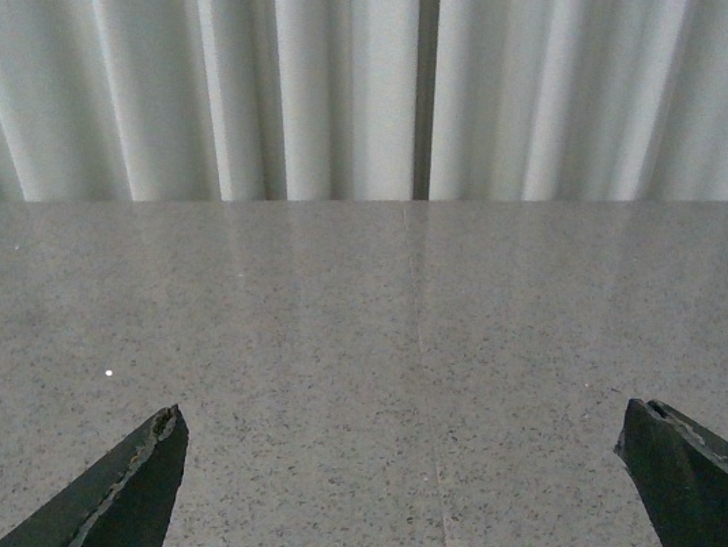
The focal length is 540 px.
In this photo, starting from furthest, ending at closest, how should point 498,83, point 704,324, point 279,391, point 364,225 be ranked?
point 498,83 → point 364,225 → point 704,324 → point 279,391

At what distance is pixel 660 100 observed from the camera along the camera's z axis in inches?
24.60

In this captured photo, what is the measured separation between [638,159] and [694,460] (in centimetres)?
66.2

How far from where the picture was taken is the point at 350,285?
18.84 inches

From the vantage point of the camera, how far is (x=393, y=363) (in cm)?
37.9

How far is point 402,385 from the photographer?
0.358 m

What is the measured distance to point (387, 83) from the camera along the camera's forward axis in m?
0.627

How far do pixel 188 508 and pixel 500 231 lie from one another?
0.429 metres

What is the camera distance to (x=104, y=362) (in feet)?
1.230

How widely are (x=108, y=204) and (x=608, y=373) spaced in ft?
1.885

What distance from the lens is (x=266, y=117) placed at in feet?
2.199

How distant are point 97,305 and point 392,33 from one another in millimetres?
413

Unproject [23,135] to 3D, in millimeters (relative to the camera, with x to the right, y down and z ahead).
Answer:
(-403, -164, 630)

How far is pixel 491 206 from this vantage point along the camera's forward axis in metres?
0.656

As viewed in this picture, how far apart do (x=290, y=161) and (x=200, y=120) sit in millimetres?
125

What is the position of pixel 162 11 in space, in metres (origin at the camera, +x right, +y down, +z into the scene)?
(-0.224, -0.291, 0.604)

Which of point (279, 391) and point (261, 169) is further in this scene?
point (261, 169)

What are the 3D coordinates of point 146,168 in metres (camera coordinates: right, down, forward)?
(-0.267, -0.129, 0.659)

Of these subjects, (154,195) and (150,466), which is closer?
(150,466)

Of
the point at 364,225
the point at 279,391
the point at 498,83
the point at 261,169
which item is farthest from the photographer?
the point at 261,169

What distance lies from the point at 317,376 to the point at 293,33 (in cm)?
41.0

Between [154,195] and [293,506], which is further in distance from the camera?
[154,195]

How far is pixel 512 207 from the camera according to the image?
653 millimetres
